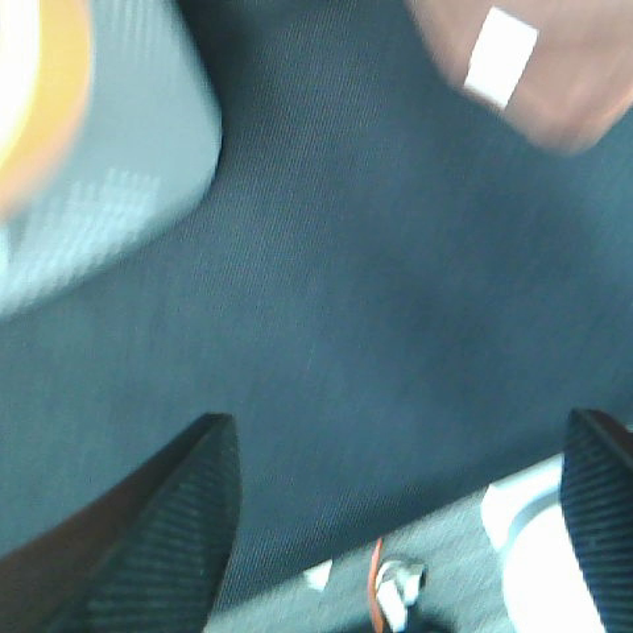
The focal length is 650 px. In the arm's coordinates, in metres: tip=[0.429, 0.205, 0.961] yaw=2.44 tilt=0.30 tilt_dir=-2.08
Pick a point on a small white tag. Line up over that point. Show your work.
Small white tag: pixel (504, 45)
Spot straight below the gripper: (415, 318)
Error right in the picture ≈ 0.044 m
Error up in the picture ≈ 0.145 m
Picture right, in the arm's axes = (cos(yaw), sin(yaw)) = (cos(2.44), sin(2.44)) = (-0.764, 0.645)
Picture up, in the arm's axes = (-sin(yaw), cos(yaw)) = (-0.645, -0.764)
Move = error right * picture right + error up * picture up = 0.044 * (-0.764, 0.645) + 0.145 * (-0.645, -0.764) = (-0.127, -0.082) m
Goal = tip + move = (0.429, 0.205) + (-0.127, -0.082) = (0.302, 0.123) m
Distance to move = sqrt((-0.127)^2 + (-0.082)^2) = 0.151 m
Lined up to begin with (within 0.02 m)? 0.151 >= 0.02, so no
